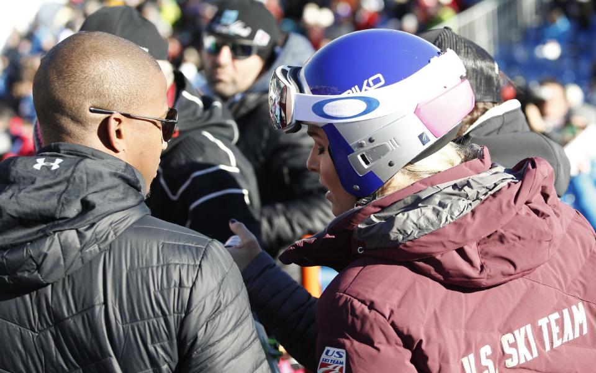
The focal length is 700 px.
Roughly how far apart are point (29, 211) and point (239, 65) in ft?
11.8

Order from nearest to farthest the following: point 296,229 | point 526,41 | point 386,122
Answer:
point 386,122, point 296,229, point 526,41

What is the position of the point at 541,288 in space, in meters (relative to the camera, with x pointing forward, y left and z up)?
(1.94, -0.68, -0.28)

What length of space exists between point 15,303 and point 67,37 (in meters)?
0.76

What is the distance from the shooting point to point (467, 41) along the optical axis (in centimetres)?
289

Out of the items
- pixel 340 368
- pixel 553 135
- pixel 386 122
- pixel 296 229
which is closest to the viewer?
pixel 340 368

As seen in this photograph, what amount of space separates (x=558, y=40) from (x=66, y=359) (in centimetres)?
1469

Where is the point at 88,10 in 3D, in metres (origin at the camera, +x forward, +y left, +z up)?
(17.92, 5.40, 4.52)

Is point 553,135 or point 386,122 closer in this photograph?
point 386,122

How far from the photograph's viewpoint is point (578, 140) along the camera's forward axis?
14.4 feet

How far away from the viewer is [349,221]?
1.99 meters

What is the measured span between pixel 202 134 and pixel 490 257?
1.90 m

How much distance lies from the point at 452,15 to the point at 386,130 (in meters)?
14.4

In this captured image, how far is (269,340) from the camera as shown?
284cm

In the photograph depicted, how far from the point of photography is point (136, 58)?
1.99 meters

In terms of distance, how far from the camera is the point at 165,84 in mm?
2109

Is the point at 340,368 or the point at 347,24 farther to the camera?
the point at 347,24

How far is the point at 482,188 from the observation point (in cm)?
189

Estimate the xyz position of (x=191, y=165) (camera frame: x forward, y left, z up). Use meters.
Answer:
(3.23, 0.49, 0.10)

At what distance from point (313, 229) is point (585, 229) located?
90.0 inches

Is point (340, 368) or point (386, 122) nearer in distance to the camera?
point (340, 368)

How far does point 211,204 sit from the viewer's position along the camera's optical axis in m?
3.12

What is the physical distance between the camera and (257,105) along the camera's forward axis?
15.6ft
